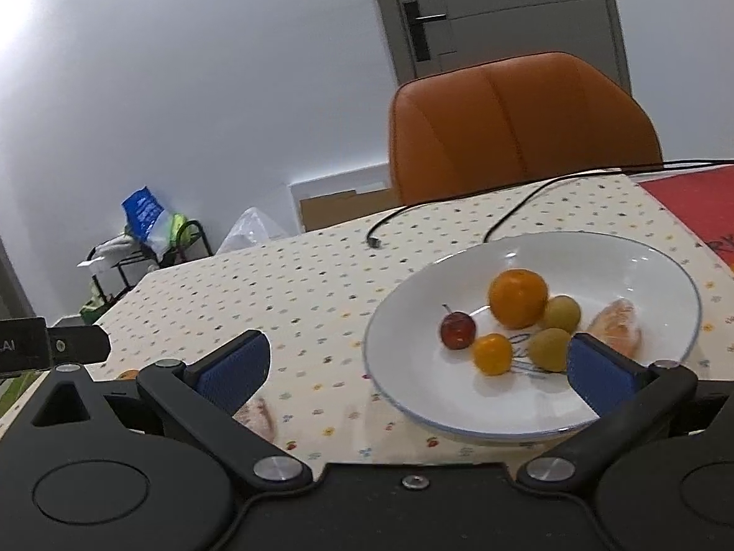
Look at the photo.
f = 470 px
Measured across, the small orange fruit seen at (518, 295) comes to 0.040 meters.
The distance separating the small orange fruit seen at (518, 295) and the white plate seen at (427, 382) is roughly 0.082 meters.
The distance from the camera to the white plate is 0.275 meters.
